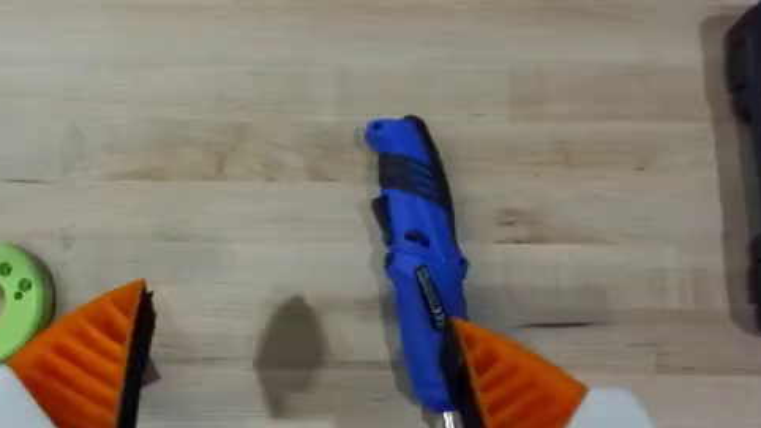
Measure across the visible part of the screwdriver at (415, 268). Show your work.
Real size ≈ 5.4 cm
Edge pixels: (387, 274), (464, 258)
Apparent size = √((464 - 387)² + (274 - 258)²) = 79 px
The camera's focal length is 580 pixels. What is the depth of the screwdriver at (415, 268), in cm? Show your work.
Distance from the camera = focal length · real size / apparent size = 580 · 5.4 / 79 = 39.6 cm
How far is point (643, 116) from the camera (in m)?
0.425
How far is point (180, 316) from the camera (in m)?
0.423
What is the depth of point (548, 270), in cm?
41.7
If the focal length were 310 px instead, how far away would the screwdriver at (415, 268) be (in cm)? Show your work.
Distance from the camera = focal length · real size / apparent size = 310 · 5.4 / 79 = 21.2 cm
